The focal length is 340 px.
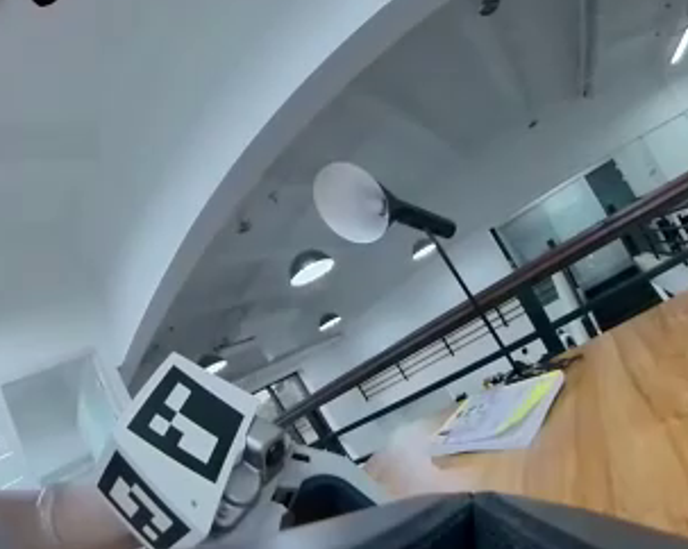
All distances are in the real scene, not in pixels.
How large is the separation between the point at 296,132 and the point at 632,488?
6.091 feet

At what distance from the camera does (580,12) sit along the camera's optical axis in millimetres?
2985

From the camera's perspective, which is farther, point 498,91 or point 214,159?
point 498,91

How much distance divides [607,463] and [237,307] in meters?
5.658

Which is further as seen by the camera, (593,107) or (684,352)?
(593,107)

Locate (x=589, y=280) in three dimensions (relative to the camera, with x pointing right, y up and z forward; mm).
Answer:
(3914, 8, 4597)

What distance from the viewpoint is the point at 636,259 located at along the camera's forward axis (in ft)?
13.656

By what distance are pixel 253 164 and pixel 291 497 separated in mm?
1816

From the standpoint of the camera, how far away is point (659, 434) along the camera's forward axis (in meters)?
0.227

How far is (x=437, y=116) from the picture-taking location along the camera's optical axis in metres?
4.396

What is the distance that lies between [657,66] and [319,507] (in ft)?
24.295

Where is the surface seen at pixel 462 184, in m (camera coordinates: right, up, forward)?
(1.965, 1.614, 5.697)

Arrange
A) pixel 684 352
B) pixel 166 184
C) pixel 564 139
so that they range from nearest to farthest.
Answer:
pixel 684 352
pixel 166 184
pixel 564 139

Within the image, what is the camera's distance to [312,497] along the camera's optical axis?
0.720 ft

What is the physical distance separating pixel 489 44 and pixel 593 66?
6.937 feet

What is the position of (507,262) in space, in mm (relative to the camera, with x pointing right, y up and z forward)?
(2845, 281, 5603)

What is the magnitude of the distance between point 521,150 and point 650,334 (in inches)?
236.37

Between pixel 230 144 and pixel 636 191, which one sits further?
pixel 636 191

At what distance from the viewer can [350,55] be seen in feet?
4.627

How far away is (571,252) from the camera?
3.241 ft

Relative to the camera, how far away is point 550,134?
16.646 feet

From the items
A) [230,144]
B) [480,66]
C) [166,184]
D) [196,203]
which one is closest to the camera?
[230,144]

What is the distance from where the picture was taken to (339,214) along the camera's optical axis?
2.177 feet
